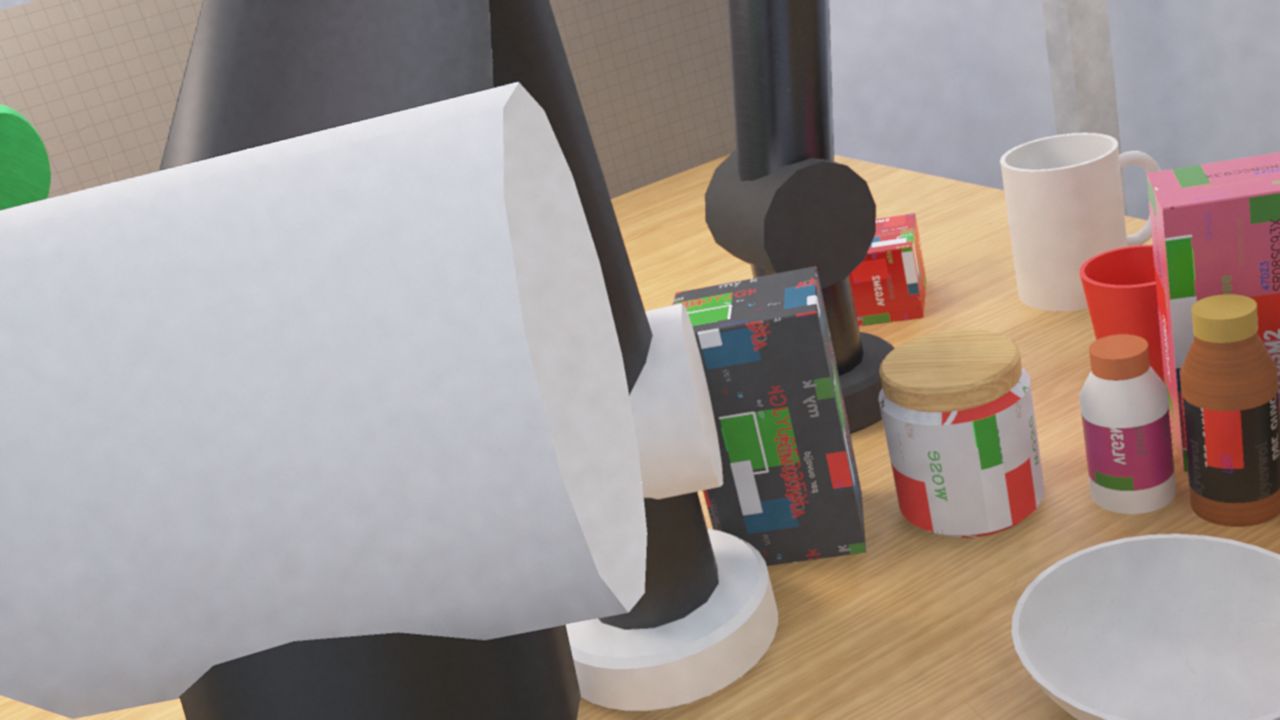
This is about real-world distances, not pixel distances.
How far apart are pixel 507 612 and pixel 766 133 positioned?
0.628 m

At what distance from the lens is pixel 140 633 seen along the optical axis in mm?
196

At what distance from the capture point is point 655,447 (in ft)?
1.925

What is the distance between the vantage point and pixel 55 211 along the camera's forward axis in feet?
0.691

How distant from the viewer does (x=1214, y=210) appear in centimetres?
64.4

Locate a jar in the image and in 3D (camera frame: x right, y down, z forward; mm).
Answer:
(961,433), at (175, 40, 672)

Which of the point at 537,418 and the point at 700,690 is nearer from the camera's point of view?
the point at 537,418

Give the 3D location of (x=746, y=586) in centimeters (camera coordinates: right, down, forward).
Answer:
(5.6, 12.0, 65.6)

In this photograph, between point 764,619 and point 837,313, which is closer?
point 764,619

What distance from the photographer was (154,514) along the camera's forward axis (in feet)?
0.607

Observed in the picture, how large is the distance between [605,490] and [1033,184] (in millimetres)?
770

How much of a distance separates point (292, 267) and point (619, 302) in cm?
37.9

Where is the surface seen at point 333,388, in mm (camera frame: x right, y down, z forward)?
(-44, 4, 179)

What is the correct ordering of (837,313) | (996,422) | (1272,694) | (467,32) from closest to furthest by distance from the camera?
(467,32), (1272,694), (996,422), (837,313)

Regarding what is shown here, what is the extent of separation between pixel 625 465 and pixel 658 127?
1.333 m

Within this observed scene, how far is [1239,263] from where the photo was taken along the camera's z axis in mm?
653

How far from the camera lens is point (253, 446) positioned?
182 mm

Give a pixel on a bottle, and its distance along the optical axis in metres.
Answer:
(1126,428), 0.667 metres

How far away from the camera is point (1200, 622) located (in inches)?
23.08
